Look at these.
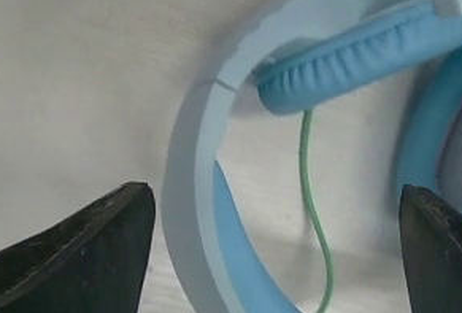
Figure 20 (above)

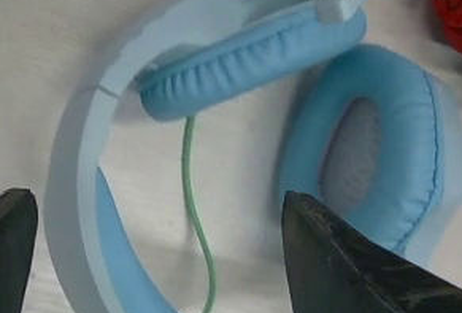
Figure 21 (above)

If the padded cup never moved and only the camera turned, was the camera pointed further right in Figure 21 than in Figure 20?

Yes.

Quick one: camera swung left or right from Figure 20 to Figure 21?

Right.

